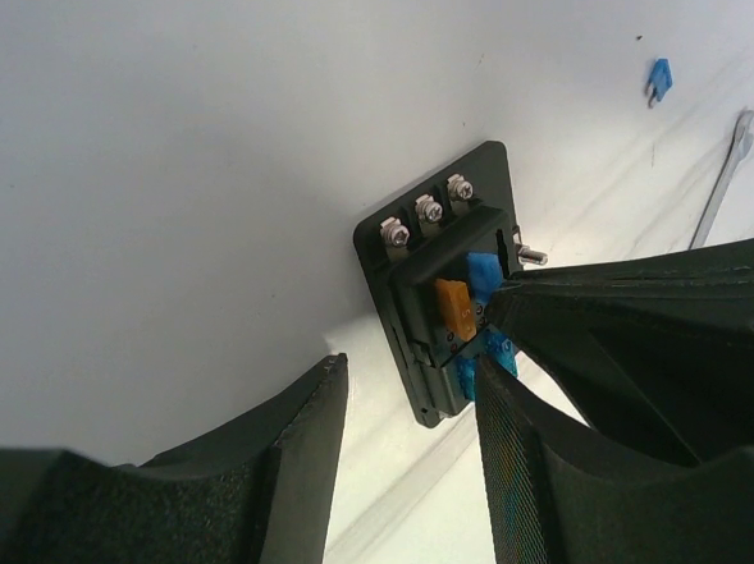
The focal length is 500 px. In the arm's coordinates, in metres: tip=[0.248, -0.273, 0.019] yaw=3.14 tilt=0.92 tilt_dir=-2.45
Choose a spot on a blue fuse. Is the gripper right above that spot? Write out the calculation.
Blue fuse: pixel (484, 265)
Where the gripper would land: (359, 346)
Gap right in the image ≈ 0.029 m
Gap up in the image ≈ 0.026 m
Image right, in the arm's axes = (cos(yaw), sin(yaw)) = (cos(3.14), sin(3.14)) = (-1.000, 0.002)
Image up, in the arm's axes = (-sin(yaw), cos(yaw)) = (-0.002, -1.000)
Move = gap right × image right + gap up × image up = 0.029 × (-1.000, 0.002) + 0.026 × (-0.002, -1.000) = (-0.029, -0.026) m
Goal = tip + move = (0.248, -0.273) + (-0.029, -0.026) = (0.219, -0.299) m
Distance to move = √((-0.029)² + (-0.026)²) = 0.039 m
Lined up (within 0.02 m)? 0.039 ≥ 0.02, so no
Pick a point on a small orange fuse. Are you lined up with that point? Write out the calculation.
Small orange fuse: pixel (453, 292)
Where the gripper would land: (359, 346)
Gap right in the image ≈ 0.015 m
Gap up in the image ≈ 0.021 m
Image right, in the arm's axes = (cos(yaw), sin(yaw)) = (cos(3.14), sin(3.14)) = (-1.000, 0.002)
Image up, in the arm's axes = (-sin(yaw), cos(yaw)) = (-0.002, -1.000)
Move = gap right × image right + gap up × image up = 0.015 × (-1.000, 0.002) + 0.021 × (-0.002, -1.000) = (-0.015, -0.021) m
Goal = tip + move = (0.248, -0.273) + (-0.015, -0.021) = (0.233, -0.294) m
Distance to move = √((-0.015)² + (-0.021)²) = 0.026 m
Lined up (within 0.02 m)? 0.026 ≥ 0.02, so no
